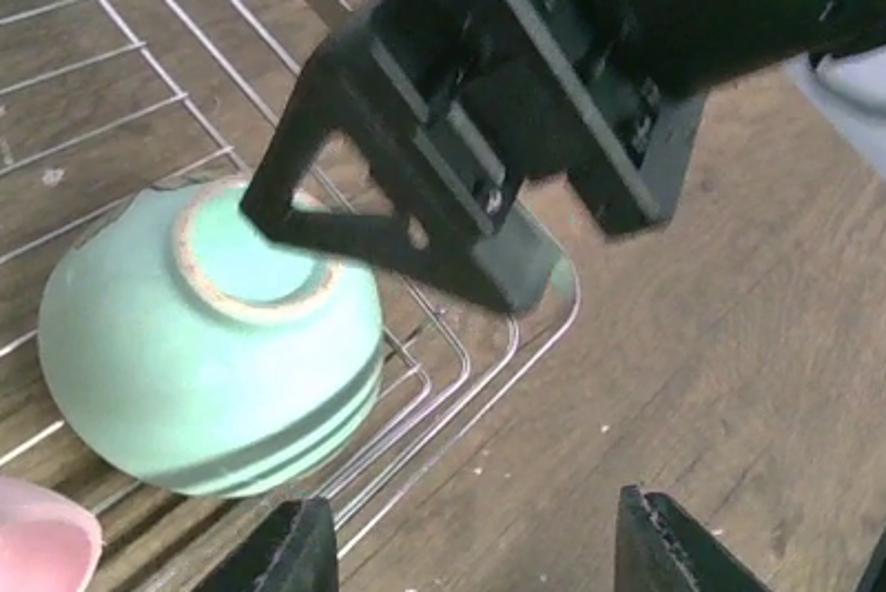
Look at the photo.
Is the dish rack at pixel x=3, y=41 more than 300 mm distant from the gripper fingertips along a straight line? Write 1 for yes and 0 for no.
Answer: 1
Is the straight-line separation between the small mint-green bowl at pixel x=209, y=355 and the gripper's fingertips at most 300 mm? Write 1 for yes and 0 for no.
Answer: 1
